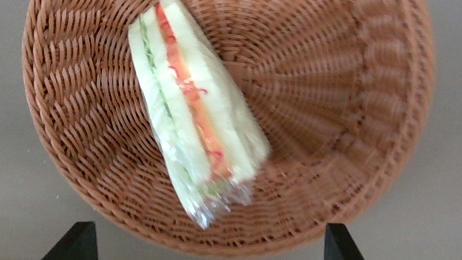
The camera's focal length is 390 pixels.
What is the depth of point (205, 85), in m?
0.243
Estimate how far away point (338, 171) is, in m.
0.326
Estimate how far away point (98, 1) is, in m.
0.293
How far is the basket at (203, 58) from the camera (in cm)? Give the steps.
Actual span: about 28.6 cm
Edge pixels: (23, 58), (433, 58)
Apparent span = 433 - 23 = 410 px
Distance = focal length * actual span / apparent span = 390 * 28.6 / 410 = 27.2 cm
